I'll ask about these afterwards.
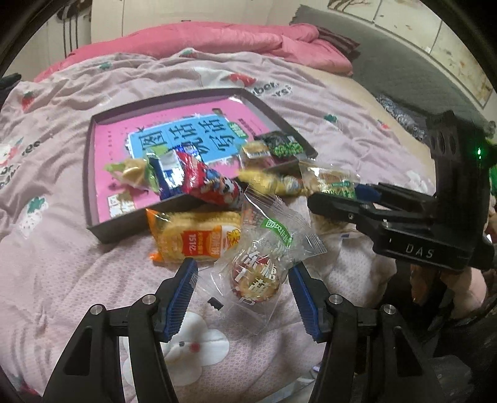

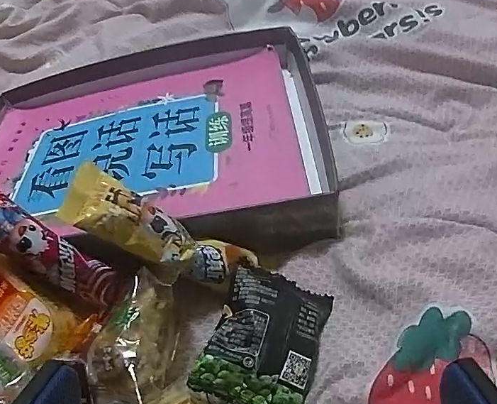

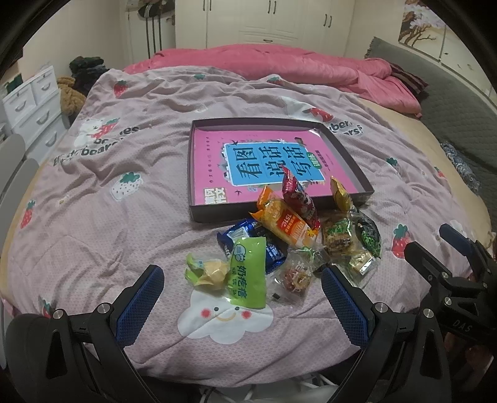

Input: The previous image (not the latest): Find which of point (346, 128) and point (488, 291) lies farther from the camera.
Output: point (346, 128)
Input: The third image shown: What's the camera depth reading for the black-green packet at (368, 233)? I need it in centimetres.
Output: 23.6 cm
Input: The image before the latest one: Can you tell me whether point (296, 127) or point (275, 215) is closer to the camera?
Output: point (275, 215)
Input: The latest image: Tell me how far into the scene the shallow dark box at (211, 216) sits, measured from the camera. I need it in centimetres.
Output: 24.3 cm
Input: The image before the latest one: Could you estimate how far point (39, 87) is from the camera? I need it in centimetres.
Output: 40.0 cm
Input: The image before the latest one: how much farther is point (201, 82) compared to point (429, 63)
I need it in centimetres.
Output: 6.2 cm
